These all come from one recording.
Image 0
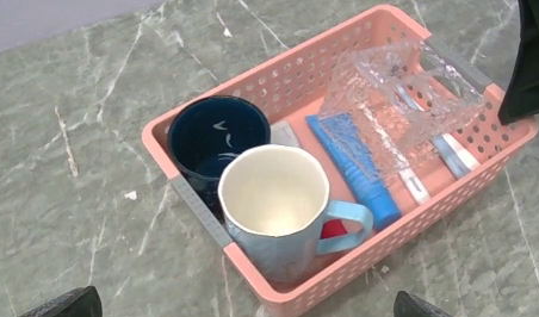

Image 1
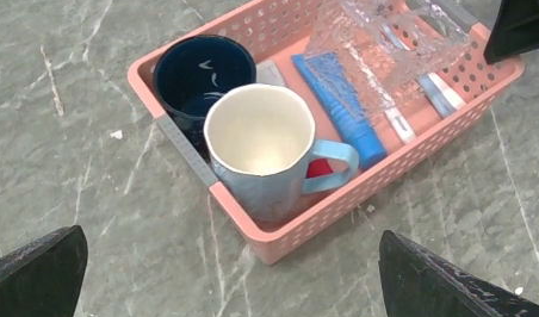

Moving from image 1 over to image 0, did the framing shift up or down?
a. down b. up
b. up
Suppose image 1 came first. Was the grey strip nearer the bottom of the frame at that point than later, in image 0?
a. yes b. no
b. no
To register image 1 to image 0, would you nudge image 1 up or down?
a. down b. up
a. down
